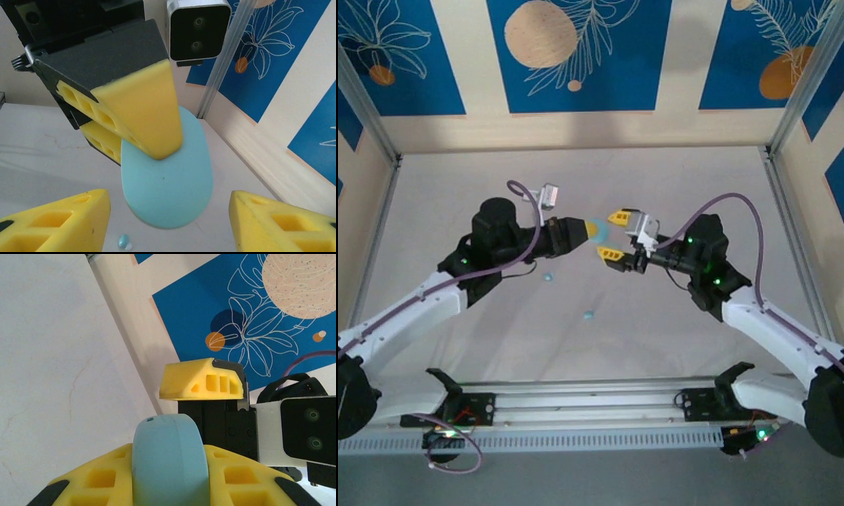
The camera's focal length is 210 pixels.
Straight-line range from the fingertips to the light blue charging case at [168, 195]: 0.009m.
